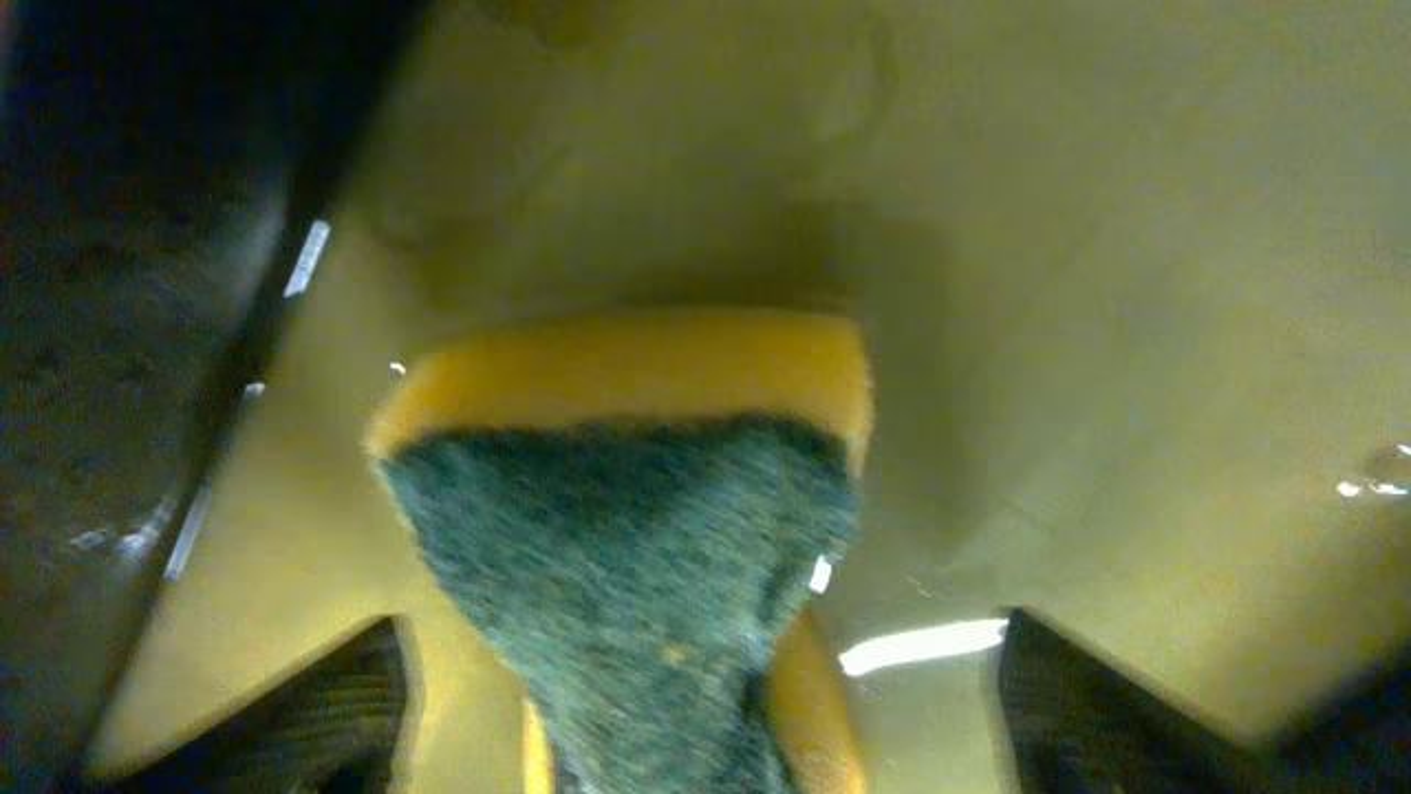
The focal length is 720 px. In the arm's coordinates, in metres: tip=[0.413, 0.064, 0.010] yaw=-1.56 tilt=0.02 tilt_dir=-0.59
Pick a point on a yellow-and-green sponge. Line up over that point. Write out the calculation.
Yellow-and-green sponge: pixel (629, 508)
Where the gripper would land: (700, 577)
Error right in the image: about -0.008 m
Error up in the image: about 0.027 m
Image right, in the arm's axes = (cos(yaw), sin(yaw)) = (cos(-1.56), sin(-1.56)) = (0.011, -1.000)
Image up, in the arm's axes = (-sin(yaw), cos(yaw)) = (1.000, 0.011)
Move = error right * image right + error up * image up = -0.008 * (0.011, -1.000) + 0.027 * (1.000, 0.011) = (0.027, 0.008) m
New position = tip + move = (0.413, 0.064) + (0.027, 0.008) = (0.440, 0.072) m
Distance to move = sqrt(0.027^2 + 0.008^2) = 0.028 m
Lined up before moving (within 0.02 m)? 0.028 >= 0.02, so no
